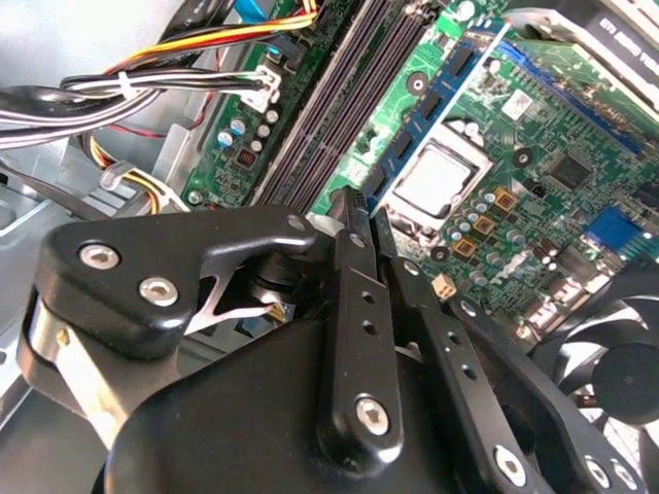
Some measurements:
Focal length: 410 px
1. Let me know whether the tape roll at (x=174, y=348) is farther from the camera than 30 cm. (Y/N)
I can't spot any tape roll.
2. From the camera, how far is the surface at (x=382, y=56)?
Approximately 19.8 cm.
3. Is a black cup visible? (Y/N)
N.
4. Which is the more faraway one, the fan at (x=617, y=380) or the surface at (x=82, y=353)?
The fan at (x=617, y=380).
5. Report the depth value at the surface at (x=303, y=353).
Approximately 8.2 cm.
